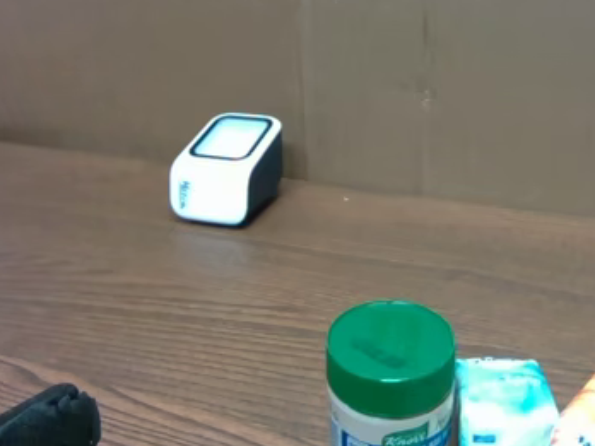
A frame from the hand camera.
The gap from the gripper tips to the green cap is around 182 mm.
